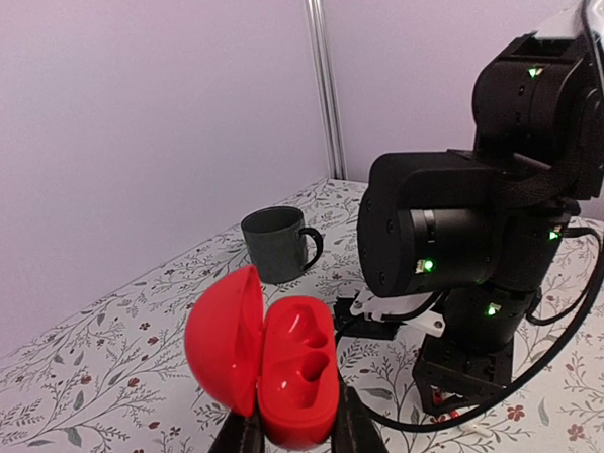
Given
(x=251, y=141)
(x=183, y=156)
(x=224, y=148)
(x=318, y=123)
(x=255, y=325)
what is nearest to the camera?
(x=255, y=325)

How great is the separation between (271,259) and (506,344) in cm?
32.8

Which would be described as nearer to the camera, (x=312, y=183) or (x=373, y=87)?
(x=373, y=87)

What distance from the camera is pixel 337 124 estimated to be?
0.873 metres

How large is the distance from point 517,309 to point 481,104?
0.126m

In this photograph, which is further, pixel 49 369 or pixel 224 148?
pixel 224 148

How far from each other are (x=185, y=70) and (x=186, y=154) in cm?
15.6

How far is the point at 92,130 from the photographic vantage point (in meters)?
0.458

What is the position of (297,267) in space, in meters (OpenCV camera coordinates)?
(-0.006, 0.058, 0.491)

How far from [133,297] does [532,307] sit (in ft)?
1.766

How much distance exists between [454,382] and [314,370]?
15.6 centimetres

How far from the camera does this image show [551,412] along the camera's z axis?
0.224 m

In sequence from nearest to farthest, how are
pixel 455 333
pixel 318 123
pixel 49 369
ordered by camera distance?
pixel 455 333 < pixel 49 369 < pixel 318 123

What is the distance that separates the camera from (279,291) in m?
0.477

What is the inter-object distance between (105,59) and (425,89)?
2.077ft

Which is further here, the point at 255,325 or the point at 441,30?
the point at 441,30

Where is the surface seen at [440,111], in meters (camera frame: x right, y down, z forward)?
(0.303, -0.250, 0.686)

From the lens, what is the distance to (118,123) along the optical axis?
489mm

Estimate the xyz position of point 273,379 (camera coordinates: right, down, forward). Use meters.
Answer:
(-0.007, 0.040, 0.084)

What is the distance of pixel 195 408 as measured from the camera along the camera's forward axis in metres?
0.305

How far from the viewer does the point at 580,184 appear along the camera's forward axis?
129 millimetres

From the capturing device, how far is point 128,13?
1.473 feet

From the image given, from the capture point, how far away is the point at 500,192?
0.477 feet
